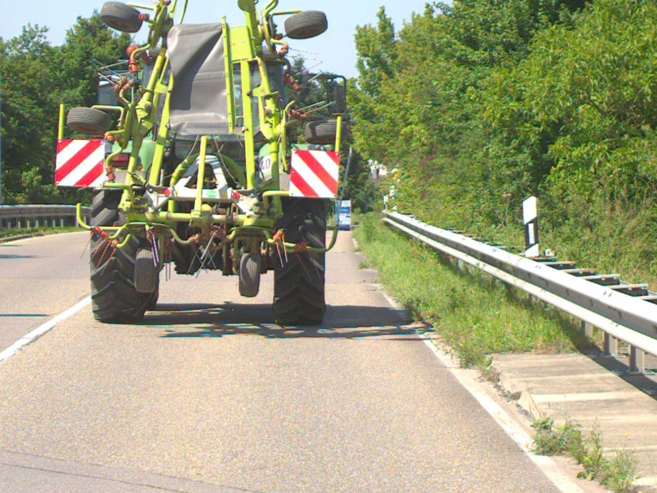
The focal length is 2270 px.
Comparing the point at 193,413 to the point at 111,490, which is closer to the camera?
the point at 111,490

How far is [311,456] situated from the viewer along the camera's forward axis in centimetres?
1226

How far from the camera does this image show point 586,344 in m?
17.9

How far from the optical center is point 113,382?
16297 mm

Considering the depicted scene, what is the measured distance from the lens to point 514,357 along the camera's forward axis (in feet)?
58.3

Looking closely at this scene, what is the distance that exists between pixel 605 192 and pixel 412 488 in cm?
2134

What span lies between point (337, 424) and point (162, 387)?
252 cm

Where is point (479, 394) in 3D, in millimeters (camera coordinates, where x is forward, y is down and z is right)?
(15741, 1012, 1040)

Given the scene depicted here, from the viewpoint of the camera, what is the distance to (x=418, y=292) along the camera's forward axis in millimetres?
27711

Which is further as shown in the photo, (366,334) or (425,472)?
(366,334)

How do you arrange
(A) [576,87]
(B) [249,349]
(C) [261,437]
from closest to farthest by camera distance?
(C) [261,437] < (B) [249,349] < (A) [576,87]

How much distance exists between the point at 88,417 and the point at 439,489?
11.4 feet

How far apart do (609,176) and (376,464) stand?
20.7 meters

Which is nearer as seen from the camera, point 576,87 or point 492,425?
point 492,425

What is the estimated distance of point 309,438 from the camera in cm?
1318

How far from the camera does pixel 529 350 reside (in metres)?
18.0

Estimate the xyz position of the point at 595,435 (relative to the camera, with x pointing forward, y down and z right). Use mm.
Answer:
(12325, 1011, 1435)

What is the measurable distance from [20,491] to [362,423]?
354 cm

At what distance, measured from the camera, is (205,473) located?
11.5m

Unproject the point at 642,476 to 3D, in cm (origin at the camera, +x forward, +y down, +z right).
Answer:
(1040, 103, 142)

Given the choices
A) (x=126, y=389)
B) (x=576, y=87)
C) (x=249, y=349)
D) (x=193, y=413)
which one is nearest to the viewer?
(x=193, y=413)

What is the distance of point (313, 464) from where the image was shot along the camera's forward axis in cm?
1192

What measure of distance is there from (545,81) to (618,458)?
2268 centimetres
